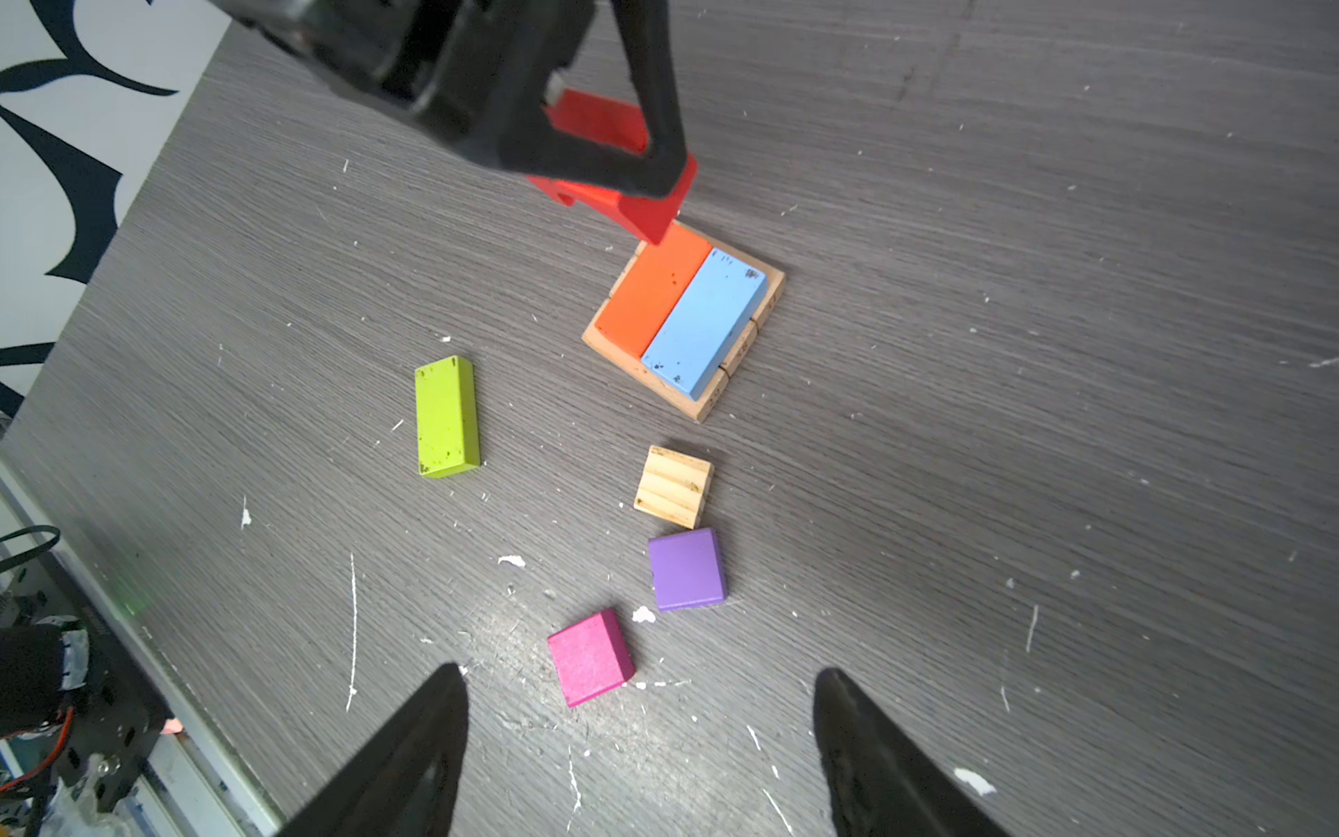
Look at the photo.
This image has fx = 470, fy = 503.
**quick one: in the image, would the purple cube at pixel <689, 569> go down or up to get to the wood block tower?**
up

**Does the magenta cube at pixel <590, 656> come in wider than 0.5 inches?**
yes

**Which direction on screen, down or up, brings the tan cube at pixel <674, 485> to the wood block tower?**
up

